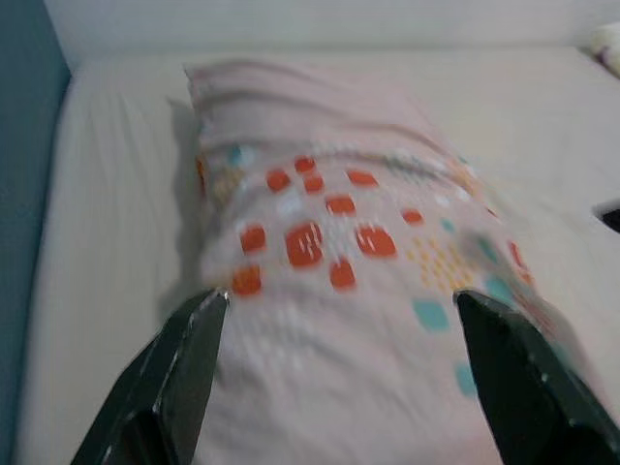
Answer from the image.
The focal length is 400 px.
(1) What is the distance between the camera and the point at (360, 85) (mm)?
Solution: 536 millimetres.
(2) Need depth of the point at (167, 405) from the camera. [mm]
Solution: 70 millimetres.
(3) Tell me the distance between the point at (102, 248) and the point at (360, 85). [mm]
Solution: 387 millimetres.
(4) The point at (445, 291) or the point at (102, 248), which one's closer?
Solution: The point at (445, 291).
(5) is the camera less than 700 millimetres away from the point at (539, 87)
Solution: No.
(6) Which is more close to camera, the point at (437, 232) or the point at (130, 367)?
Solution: The point at (130, 367).
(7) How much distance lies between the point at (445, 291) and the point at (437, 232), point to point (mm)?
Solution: 65 millimetres.
